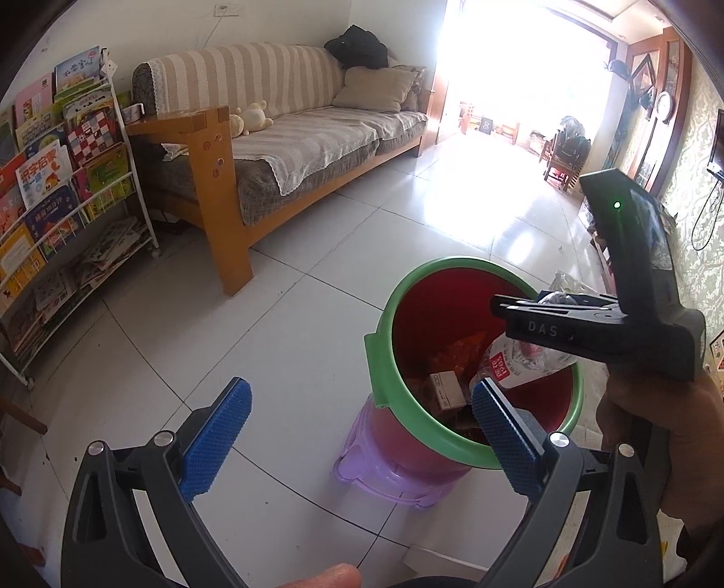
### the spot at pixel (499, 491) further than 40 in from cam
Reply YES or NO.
NO.

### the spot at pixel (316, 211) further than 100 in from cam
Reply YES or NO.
NO.

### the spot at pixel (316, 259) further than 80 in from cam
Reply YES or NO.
NO.

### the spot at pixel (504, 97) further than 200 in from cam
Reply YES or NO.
NO.

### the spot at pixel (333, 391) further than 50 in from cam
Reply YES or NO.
NO.

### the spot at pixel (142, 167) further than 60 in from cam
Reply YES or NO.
NO.

